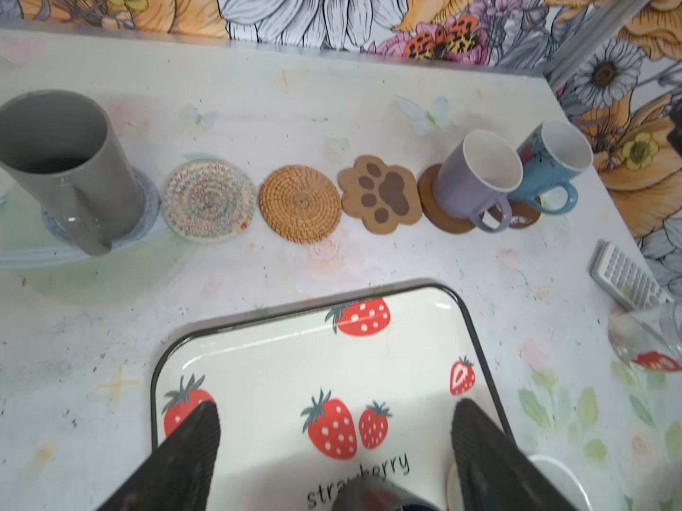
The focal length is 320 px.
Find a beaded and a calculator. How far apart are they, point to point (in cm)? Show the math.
Beaded: at (209, 202), depth ≈ 38.4 cm
Calculator: at (624, 279), depth ≈ 50.2 cm
Gap in the image plane ≈ 61.2 cm
Depth gap = 50.2 - 38.4 = 11.8 cm
Distance = √(gap in the image plane² + depth gap²) = √(61.2² + 11.8²) = 62.3 cm
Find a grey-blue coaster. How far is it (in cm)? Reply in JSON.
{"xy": [149, 211], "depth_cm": 36.3}
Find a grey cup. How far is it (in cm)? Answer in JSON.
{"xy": [60, 160], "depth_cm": 31.2}
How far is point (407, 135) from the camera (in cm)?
52.5
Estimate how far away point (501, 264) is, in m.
0.470
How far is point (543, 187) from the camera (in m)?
0.451
